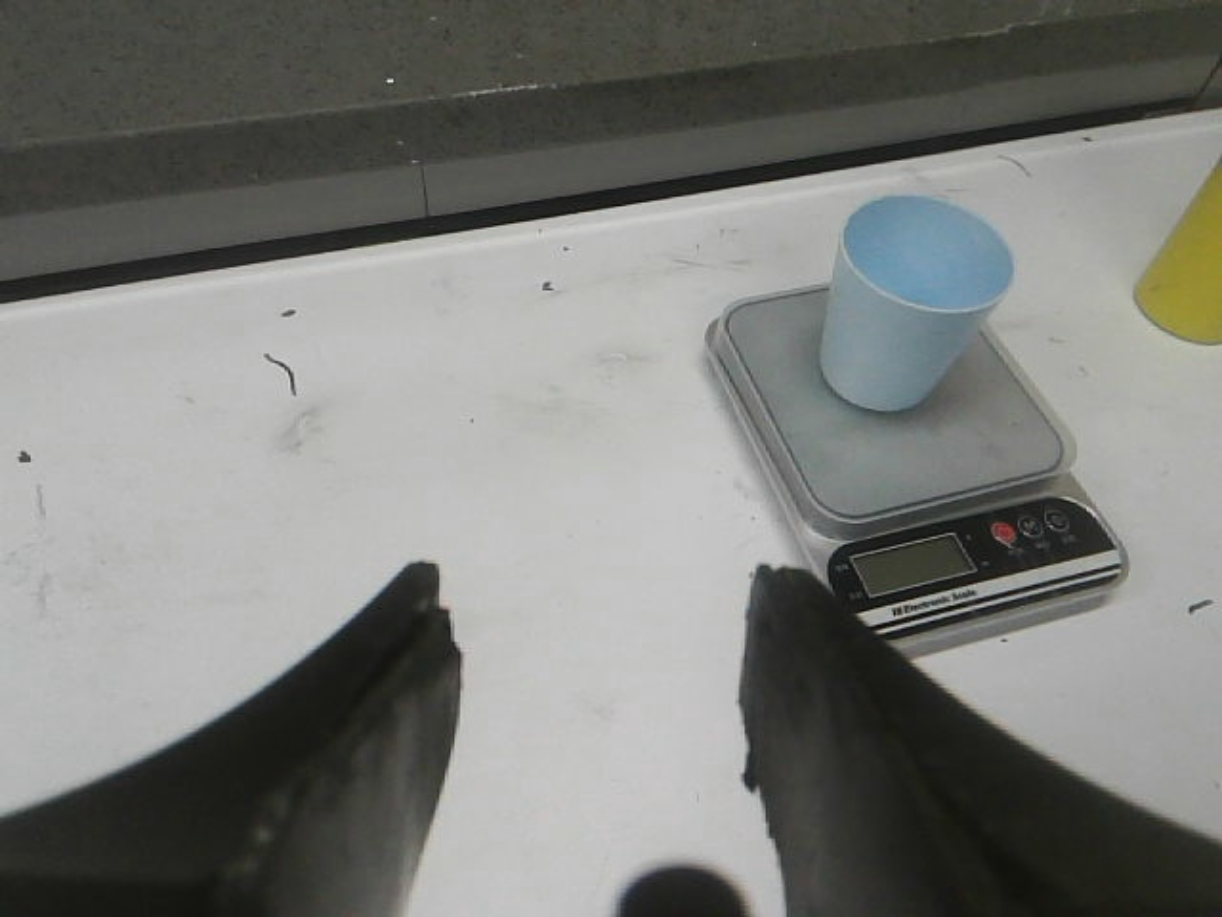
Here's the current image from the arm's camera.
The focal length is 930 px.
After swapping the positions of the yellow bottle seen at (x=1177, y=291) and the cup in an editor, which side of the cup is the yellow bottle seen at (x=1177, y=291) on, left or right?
left

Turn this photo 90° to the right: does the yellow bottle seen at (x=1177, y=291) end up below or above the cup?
below

